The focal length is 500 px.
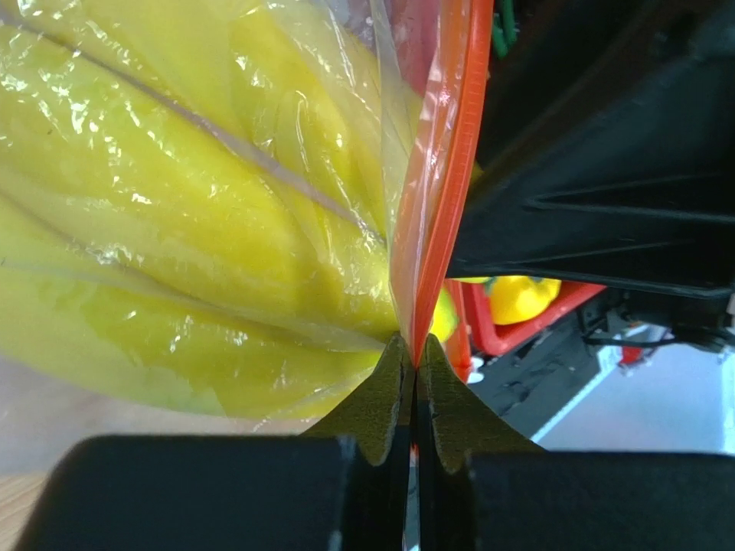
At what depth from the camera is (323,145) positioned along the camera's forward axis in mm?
178

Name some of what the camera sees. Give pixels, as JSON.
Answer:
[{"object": "zipper", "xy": [444, 173]}]

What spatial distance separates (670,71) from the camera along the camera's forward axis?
8.0 centimetres

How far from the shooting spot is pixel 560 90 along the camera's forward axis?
0.131 metres

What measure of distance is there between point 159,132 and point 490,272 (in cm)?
12.6

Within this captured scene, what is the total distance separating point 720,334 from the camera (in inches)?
17.87

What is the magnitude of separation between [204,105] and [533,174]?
0.423 ft

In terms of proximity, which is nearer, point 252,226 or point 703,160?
point 703,160

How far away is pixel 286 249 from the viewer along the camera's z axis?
0.183 meters

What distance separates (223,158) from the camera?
0.606 feet

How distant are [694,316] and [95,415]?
20.43 inches

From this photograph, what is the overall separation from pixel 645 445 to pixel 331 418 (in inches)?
29.27

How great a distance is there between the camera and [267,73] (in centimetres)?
18.1

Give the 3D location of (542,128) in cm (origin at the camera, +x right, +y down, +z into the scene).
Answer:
(3.8, -3.2, 10.5)

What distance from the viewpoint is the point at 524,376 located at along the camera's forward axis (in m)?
0.494

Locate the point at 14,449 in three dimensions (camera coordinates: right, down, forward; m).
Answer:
(-0.186, 0.092, 0.280)

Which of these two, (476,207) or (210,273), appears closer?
(476,207)

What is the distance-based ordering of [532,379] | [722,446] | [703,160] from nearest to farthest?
[703,160] < [532,379] < [722,446]
